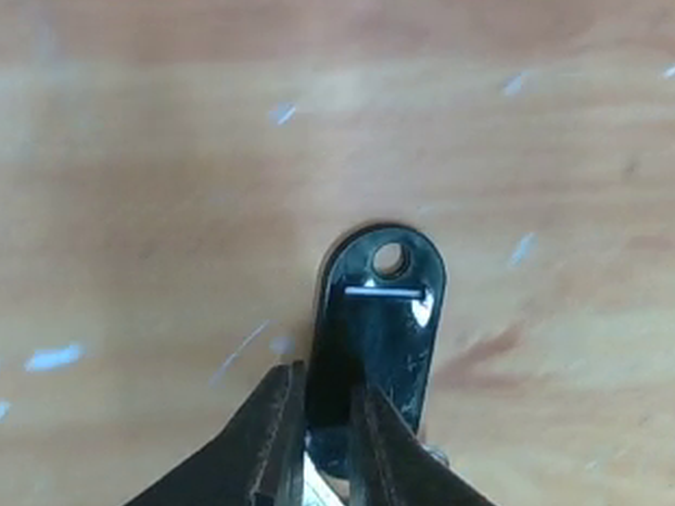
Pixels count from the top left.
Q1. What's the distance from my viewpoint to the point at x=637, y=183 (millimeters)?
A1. 154 millimeters

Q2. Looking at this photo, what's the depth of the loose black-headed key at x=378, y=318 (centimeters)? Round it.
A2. 15 centimeters

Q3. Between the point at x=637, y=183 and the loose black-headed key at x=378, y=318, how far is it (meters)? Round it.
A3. 0.05 meters

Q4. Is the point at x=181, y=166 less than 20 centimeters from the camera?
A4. Yes

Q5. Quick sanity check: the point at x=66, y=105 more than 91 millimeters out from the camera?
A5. Yes

